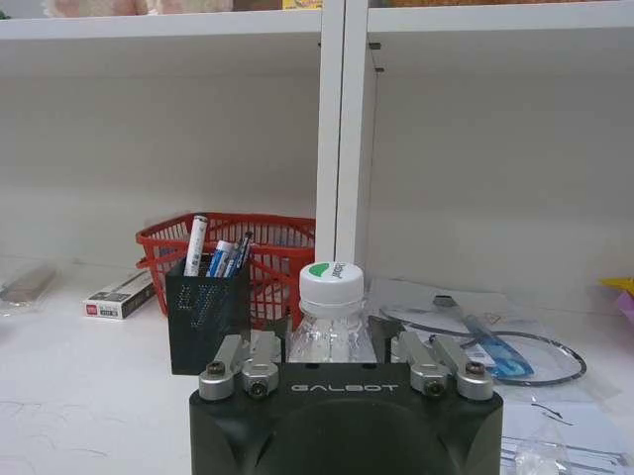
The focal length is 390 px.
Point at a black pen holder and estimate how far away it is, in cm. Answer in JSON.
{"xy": [206, 315], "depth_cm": 38.3}
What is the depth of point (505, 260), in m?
0.575
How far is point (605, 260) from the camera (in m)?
0.547
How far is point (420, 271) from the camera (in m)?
0.606
